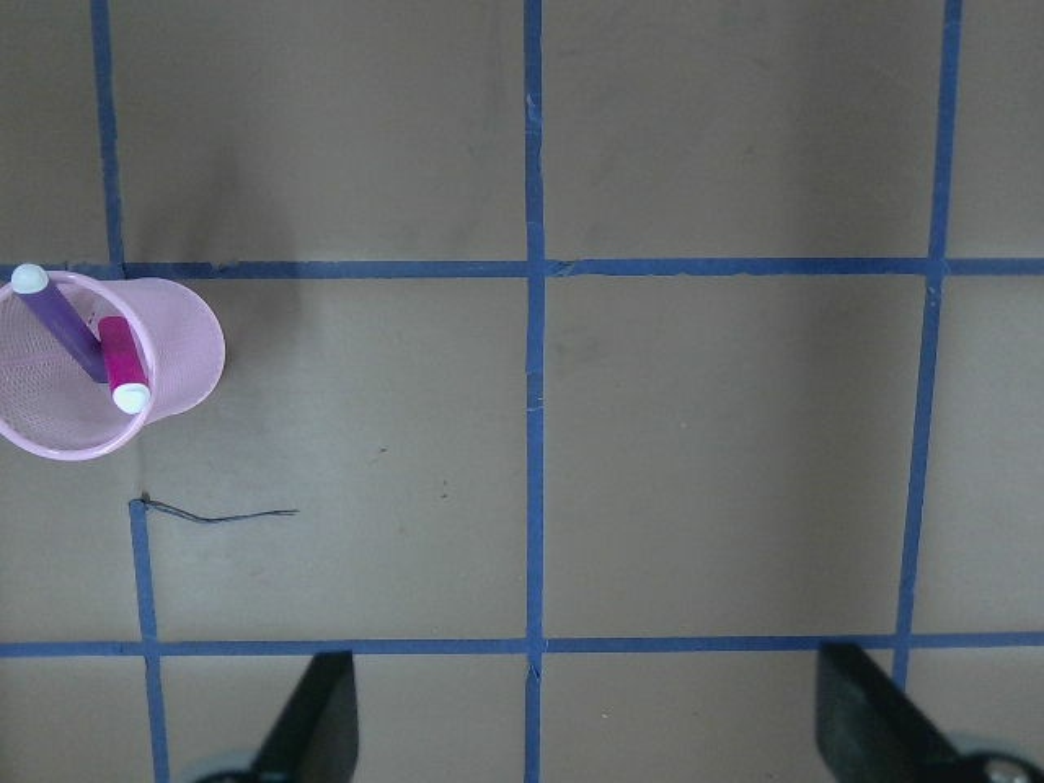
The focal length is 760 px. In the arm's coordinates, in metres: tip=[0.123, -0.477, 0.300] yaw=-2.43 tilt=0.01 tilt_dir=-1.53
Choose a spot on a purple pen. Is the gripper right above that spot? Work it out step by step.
Purple pen: at (30, 281)
Spot straight below the gripper: (541, 435)
Error right in the picture: about -0.228 m
Error up in the picture: about 0.095 m
Picture right, in the arm's axes = (cos(yaw), sin(yaw)) = (cos(-2.43), sin(-2.43)) = (-0.757, -0.653)
Picture up, in the arm's axes = (-sin(yaw), cos(yaw)) = (0.653, -0.757)
Move = error right * picture right + error up * picture up = -0.228 * (-0.757, -0.653) + 0.095 * (0.653, -0.757) = (0.235, 0.077) m
New position = tip + move = (0.123, -0.477) + (0.235, 0.077) = (0.358, -0.400) m
Distance to move = sqrt(0.235^2 + 0.077^2) = 0.247 m
Lined up (within 0.02 m)? 0.247 >= 0.02, so no
